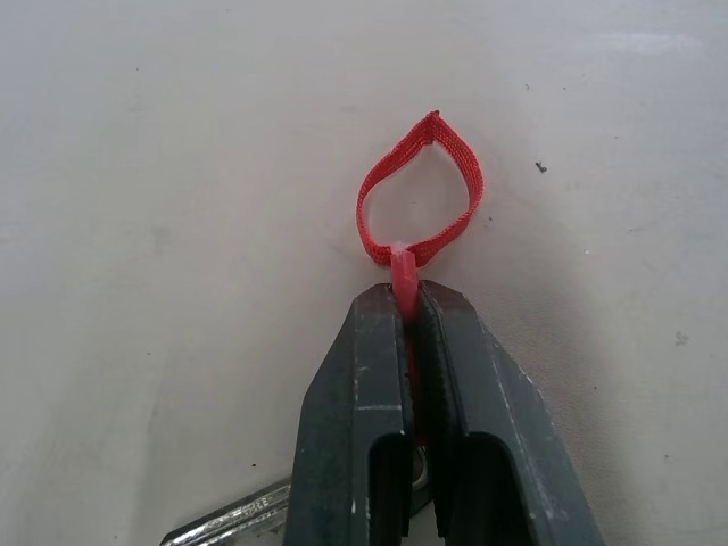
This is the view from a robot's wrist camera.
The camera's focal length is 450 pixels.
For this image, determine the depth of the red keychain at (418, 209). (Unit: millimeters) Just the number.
113
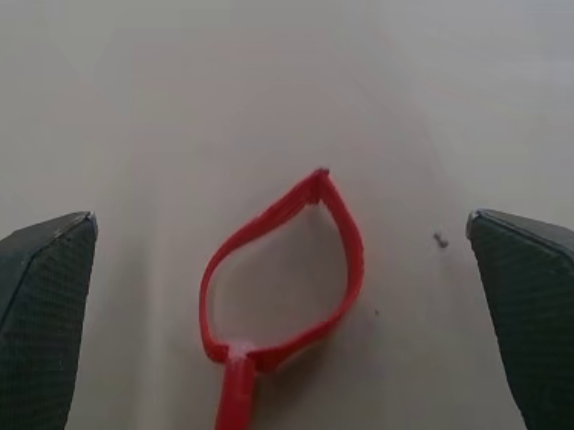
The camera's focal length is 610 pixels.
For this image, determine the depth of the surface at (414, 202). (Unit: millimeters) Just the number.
128
